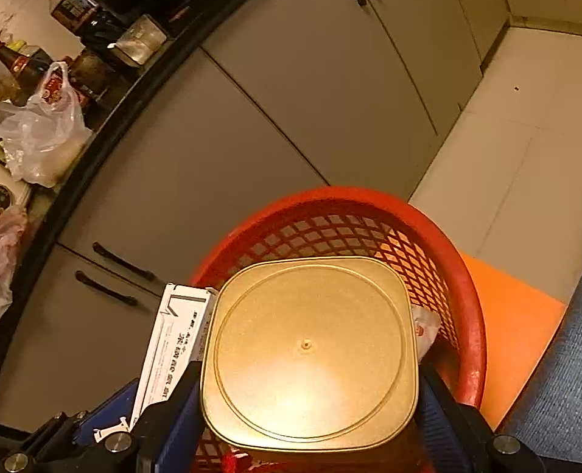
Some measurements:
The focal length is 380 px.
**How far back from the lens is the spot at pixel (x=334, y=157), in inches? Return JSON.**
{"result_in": 32.9}

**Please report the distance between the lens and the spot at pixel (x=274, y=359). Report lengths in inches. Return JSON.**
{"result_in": 4.0}

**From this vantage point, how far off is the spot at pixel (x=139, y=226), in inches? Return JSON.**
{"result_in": 23.7}

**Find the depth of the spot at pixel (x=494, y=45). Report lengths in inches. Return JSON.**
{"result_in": 46.2}

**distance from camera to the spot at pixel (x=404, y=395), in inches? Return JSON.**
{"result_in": 3.6}

